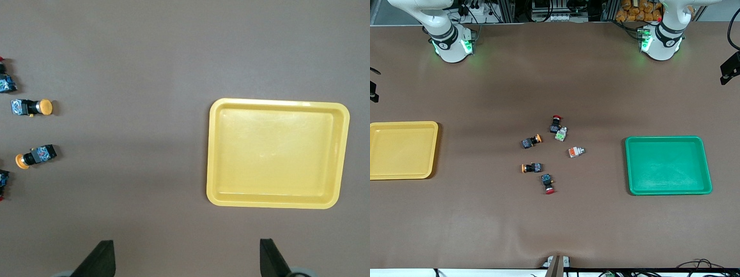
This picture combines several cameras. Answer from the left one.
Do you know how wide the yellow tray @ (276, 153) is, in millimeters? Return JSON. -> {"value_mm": 336}
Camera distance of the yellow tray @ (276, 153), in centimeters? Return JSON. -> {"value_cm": 62.5}
